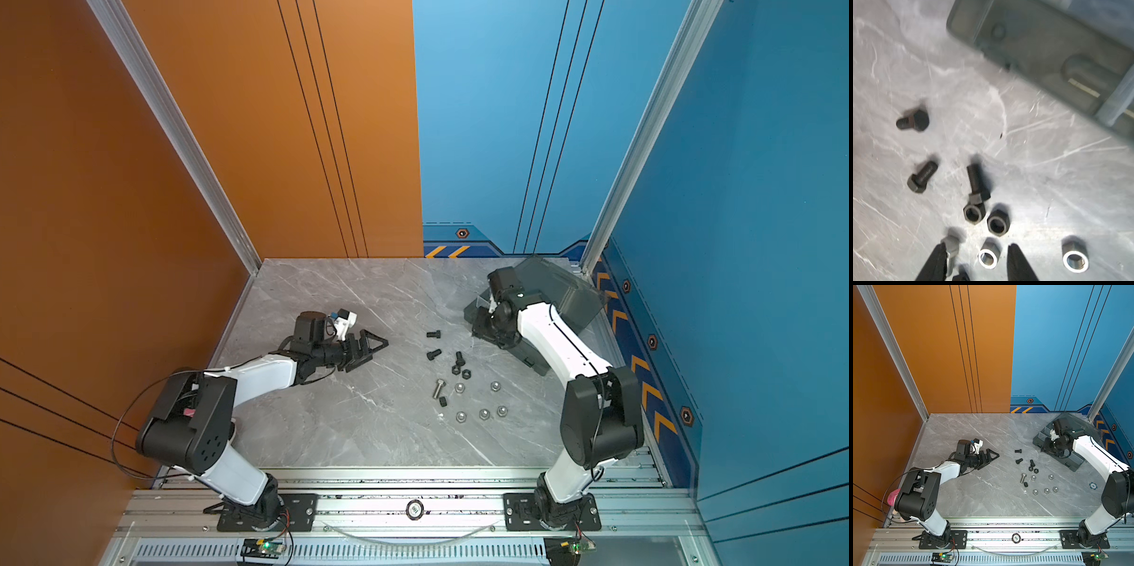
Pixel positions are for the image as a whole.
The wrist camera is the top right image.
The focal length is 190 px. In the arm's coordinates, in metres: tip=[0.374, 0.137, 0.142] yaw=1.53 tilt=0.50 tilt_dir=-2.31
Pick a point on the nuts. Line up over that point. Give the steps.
Nuts: pixel (987, 257)
Spot straight below the gripper: (1018, 177)
Offset right in the picture ≈ -0.034 m
Offset up in the picture ≈ -0.098 m
Picture right, in the arm's axes = (cos(yaw), sin(yaw)) = (cos(1.53), sin(1.53)) = (0.041, 0.999)
Picture up, in the arm's axes = (-sin(yaw), cos(yaw)) = (-0.999, 0.041)
Move = offset right · picture right + offset up · picture up = -0.034 · (0.041, 0.999) + (-0.098) · (-0.999, 0.041) = (0.097, -0.038) m
Goal = tip + move = (0.374, 0.137) + (0.097, -0.038) = (0.471, 0.099) m
Distance to move = √(0.097² + (-0.038)²) = 0.104 m
Lined up before the move (within 0.02 m)? 0.104 ≥ 0.02, so no
